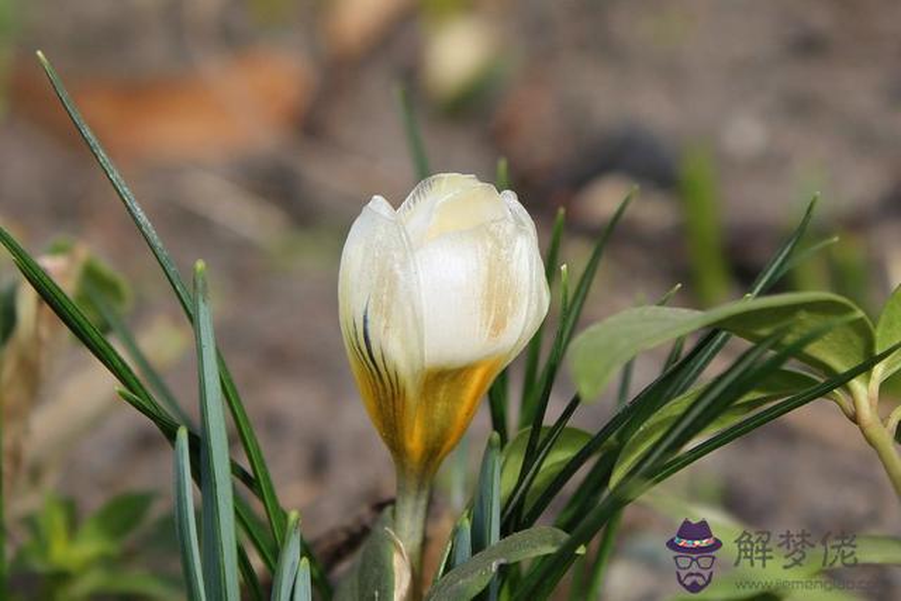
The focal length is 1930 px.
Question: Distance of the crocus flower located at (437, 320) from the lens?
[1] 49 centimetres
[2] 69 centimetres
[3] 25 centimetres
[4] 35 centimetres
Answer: 3

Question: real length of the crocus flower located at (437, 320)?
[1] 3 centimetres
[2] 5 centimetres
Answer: 2

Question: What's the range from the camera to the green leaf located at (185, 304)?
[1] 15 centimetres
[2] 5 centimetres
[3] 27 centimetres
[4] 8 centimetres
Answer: 3

